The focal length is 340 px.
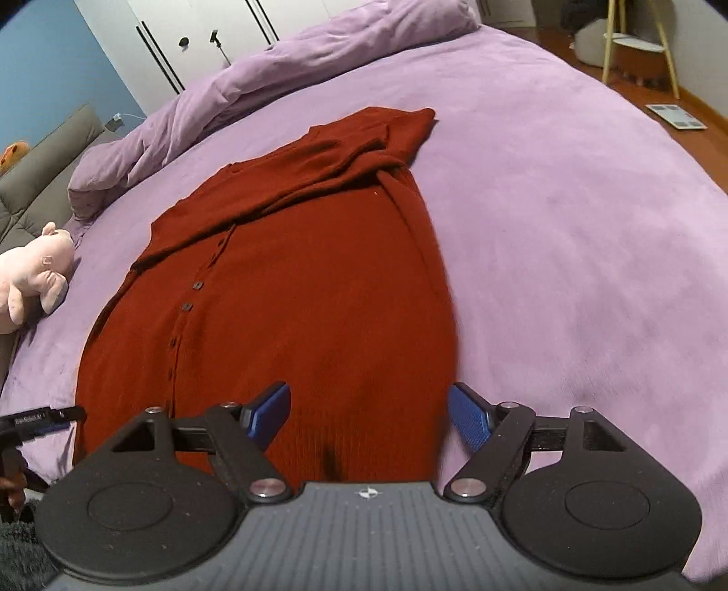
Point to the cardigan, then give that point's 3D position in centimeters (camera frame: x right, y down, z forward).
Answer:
(291,291), at (-6.0, -1.3, 26.0)

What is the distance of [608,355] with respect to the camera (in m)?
0.146

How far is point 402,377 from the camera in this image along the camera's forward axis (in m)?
0.177

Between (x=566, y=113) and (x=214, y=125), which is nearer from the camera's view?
(x=566, y=113)

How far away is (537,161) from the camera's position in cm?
24.7

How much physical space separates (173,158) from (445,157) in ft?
3.318

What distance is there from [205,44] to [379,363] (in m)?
2.488

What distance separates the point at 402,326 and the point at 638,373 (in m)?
0.140

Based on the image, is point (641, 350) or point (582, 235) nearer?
point (641, 350)

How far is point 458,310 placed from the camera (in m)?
0.191

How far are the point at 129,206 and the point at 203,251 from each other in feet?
2.342

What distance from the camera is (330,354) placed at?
20.7 centimetres

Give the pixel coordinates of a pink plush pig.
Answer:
(33,277)

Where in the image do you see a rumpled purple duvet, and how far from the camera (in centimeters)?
(291, 59), 71.2 centimeters

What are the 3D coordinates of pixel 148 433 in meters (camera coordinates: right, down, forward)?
(-0.063, 0.036, 0.078)

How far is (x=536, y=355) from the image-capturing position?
0.162 metres

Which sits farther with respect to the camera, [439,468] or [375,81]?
[375,81]

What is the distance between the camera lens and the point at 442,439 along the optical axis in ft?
0.534

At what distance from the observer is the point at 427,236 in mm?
215

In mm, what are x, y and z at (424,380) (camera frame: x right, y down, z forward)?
(29, 38, 173)
